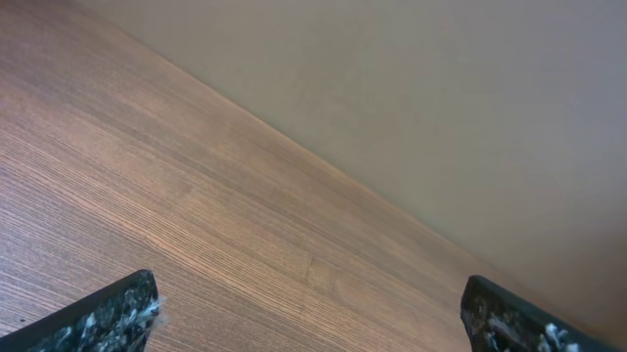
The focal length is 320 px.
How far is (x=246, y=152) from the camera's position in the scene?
1.605 feet

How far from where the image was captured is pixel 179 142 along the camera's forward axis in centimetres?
41.2

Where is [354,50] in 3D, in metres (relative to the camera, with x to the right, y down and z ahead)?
(0.070, -0.220, 0.551)

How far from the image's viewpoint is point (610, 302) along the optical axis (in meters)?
0.763

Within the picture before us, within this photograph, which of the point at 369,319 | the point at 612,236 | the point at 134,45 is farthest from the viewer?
the point at 612,236

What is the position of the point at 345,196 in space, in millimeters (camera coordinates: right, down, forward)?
(56, 34, 573)

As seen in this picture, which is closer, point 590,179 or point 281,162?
point 281,162

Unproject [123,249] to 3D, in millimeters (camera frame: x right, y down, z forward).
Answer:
(-155, 60, 258)

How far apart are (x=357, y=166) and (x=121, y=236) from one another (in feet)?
1.536

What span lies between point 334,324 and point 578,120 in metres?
0.582

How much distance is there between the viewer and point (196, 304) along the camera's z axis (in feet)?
0.848

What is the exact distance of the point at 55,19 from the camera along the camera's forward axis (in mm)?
466

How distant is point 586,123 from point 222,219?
2.153 ft

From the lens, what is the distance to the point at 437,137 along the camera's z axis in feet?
2.006

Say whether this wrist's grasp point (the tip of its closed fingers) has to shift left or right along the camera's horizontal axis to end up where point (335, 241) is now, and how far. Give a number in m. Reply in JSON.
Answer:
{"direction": "right", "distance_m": 0.031}

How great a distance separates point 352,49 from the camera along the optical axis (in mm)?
550

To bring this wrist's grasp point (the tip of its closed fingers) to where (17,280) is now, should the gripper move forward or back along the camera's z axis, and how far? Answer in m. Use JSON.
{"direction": "forward", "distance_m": 0.107}

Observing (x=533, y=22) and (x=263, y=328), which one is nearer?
(x=263, y=328)

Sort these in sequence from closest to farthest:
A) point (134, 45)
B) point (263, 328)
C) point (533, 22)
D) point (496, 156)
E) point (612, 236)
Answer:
point (263, 328) → point (533, 22) → point (134, 45) → point (496, 156) → point (612, 236)

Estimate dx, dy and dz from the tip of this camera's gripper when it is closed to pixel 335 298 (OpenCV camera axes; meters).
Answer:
(0.025, 0.104, 0.263)

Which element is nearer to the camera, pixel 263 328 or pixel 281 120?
pixel 263 328

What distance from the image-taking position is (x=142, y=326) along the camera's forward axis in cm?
8.7

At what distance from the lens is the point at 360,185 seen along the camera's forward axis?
25.48 inches

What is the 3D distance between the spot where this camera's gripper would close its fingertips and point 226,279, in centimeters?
22.3

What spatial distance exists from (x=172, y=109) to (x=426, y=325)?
466 mm

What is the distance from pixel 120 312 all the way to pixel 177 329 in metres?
0.186

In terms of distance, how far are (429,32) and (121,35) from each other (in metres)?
0.528
